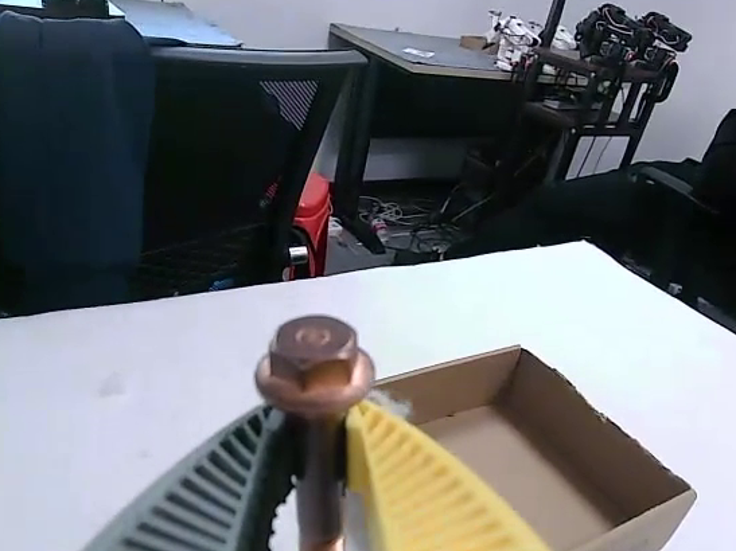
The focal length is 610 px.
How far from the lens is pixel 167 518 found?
0.086 m

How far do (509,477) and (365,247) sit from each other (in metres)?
2.218

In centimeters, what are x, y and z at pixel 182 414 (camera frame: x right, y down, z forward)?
(-12.6, 9.5, 40.9)

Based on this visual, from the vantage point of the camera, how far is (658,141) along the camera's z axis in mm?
2743

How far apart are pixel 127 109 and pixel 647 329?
1.751ft

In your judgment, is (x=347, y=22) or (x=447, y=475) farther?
(x=347, y=22)

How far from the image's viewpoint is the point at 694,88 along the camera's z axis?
8.495ft

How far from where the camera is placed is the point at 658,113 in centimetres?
273.0

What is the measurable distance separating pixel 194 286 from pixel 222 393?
45.4 cm

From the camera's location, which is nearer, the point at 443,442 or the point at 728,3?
the point at 443,442

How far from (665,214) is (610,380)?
4.574 ft

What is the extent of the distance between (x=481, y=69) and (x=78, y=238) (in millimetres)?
2220

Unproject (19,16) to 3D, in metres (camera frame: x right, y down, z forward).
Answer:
(-0.272, -0.202, 0.470)

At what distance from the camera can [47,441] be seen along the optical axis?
0.370 m

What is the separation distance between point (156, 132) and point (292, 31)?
215.5 cm

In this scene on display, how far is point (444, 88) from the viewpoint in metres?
2.830

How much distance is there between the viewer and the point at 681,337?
62.0 centimetres

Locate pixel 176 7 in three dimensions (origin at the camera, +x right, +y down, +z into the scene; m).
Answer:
(-0.668, -0.938, 2.124)

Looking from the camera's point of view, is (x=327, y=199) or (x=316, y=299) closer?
(x=316, y=299)

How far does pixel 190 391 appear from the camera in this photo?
430 millimetres

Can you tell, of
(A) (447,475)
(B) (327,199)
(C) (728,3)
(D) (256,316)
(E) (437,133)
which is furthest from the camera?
(E) (437,133)

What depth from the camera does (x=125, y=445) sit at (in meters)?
0.377

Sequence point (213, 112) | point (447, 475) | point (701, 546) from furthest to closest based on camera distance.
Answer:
point (213, 112), point (701, 546), point (447, 475)
